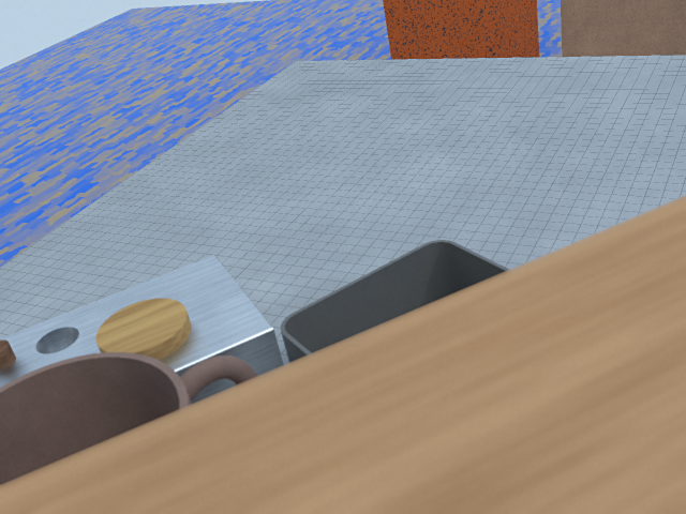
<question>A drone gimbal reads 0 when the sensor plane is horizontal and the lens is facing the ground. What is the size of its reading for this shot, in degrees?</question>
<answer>59</answer>
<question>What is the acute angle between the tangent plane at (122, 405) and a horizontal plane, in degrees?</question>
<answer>89</answer>
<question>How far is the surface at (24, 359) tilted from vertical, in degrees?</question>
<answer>90</answer>
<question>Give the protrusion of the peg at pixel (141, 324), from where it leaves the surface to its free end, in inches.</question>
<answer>0.3</answer>
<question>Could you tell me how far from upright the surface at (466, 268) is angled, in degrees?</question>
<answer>0</answer>
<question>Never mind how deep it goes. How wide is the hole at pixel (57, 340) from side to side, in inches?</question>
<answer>0.9</answer>
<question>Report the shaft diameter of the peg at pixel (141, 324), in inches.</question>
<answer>1.8</answer>
